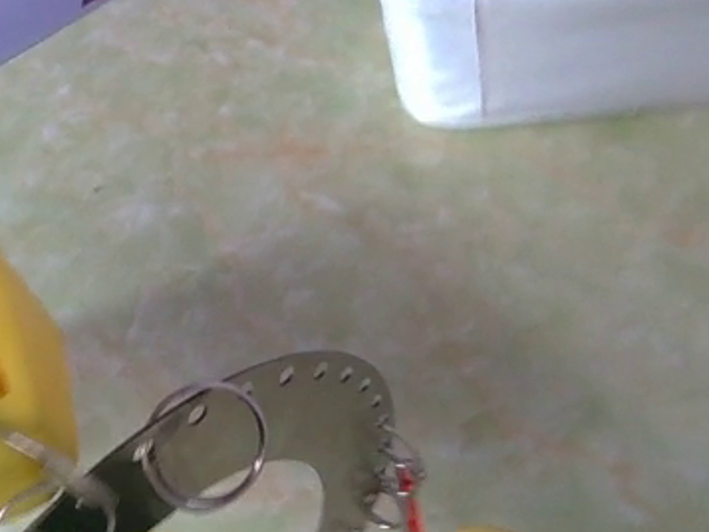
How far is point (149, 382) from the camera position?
0.365 meters

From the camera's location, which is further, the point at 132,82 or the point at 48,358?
the point at 132,82

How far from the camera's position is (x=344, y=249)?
1.287 feet

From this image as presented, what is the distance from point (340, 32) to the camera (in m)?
0.503

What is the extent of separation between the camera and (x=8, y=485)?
10.8 cm

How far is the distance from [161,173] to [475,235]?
19.1 cm

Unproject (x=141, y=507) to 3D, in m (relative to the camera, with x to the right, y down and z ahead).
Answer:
(-0.036, 0.040, 0.127)

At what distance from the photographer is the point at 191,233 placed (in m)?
0.419

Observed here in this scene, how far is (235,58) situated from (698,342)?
0.332 meters

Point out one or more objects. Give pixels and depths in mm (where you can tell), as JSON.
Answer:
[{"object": "table", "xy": [656, 304], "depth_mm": 342}, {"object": "small wire ring", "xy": [257, 445]}, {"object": "red-tagged key", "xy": [412, 515]}]

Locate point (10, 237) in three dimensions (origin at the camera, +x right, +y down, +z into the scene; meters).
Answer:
(-0.204, -0.017, 0.445)

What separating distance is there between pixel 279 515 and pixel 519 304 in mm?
140

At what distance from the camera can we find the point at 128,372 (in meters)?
0.370

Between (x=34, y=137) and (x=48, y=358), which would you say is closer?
(x=48, y=358)

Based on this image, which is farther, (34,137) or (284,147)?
(34,137)

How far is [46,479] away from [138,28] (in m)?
0.501

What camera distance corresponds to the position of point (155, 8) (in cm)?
56.6

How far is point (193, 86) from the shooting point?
1.638 feet
